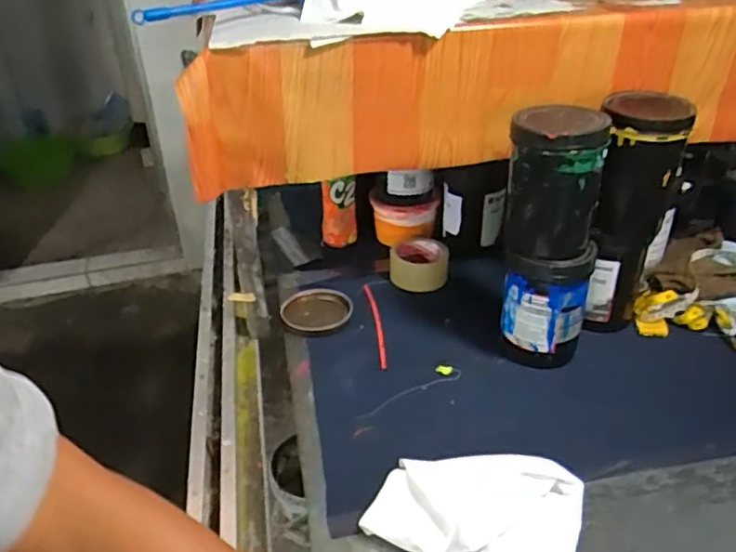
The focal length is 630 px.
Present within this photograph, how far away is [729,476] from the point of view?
2.187ft

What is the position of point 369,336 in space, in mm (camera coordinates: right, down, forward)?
(2, 88, 907)

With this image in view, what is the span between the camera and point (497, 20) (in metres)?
0.776

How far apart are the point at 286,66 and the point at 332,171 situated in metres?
0.139

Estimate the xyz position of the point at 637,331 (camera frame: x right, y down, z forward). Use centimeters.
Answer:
(38.0, 7.8, 88.2)

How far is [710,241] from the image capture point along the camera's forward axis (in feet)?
3.171

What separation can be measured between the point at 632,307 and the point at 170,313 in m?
1.767

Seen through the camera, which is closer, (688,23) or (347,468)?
(347,468)

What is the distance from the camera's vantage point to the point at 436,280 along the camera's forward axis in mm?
1004

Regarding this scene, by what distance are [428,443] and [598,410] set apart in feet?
0.695

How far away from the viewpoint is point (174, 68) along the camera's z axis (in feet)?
6.421

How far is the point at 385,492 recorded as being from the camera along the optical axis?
65.3 cm

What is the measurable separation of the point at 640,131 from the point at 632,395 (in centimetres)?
31.9

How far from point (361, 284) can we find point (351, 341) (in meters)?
0.142

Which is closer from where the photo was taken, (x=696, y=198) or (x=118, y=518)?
(x=118, y=518)

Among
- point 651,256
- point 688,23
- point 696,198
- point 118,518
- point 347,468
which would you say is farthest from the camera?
point 696,198

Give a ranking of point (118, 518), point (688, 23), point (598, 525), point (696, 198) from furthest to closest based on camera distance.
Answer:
1. point (696, 198)
2. point (688, 23)
3. point (598, 525)
4. point (118, 518)

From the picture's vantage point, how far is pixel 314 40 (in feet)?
2.342

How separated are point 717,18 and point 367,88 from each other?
44.9 centimetres

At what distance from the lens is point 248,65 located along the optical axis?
700 millimetres

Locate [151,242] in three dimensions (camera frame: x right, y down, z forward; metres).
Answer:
(-0.881, -0.138, 2.555)

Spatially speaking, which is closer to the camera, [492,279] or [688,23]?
[688,23]

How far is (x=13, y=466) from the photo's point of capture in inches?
10.42
